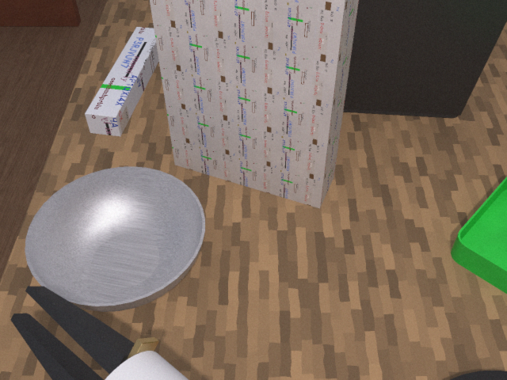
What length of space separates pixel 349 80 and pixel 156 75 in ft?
0.992

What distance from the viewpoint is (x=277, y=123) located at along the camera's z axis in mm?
605

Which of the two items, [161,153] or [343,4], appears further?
[161,153]

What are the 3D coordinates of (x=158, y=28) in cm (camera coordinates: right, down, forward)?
(-9.8, -16.6, 57.9)

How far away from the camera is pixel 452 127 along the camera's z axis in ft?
2.538

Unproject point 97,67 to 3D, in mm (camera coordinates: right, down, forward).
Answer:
(-242, -190, 876)

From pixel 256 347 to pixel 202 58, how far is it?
0.297m

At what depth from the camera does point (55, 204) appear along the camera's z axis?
2.025 ft

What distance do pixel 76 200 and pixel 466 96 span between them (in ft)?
1.673

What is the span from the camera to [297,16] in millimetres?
506

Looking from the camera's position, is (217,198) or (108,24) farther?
(108,24)

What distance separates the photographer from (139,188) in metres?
0.654

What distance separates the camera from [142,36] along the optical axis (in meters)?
0.871

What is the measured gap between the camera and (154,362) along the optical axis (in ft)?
1.310

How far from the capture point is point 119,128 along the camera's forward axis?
756 mm

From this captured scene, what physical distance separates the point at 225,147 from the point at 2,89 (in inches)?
65.84

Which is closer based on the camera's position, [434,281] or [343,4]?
[343,4]
